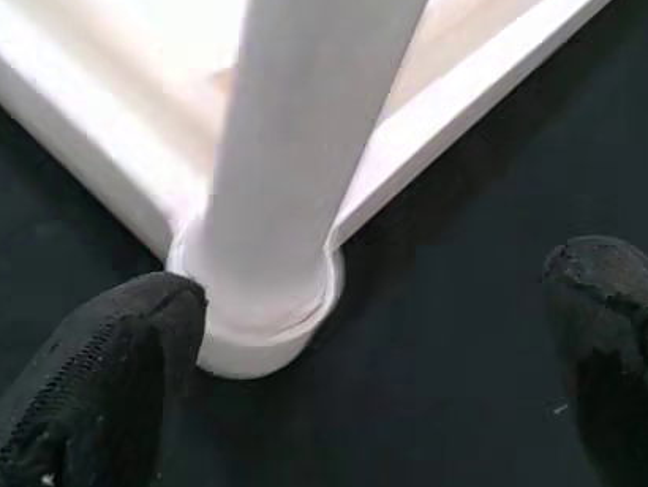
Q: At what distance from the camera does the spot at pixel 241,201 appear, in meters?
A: 0.150 m
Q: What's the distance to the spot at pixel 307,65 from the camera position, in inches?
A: 4.6 in
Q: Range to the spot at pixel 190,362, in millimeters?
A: 94 mm
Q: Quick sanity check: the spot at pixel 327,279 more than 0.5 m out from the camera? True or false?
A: false
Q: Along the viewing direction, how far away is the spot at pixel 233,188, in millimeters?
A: 149 mm
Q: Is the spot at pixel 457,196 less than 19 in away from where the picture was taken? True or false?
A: true
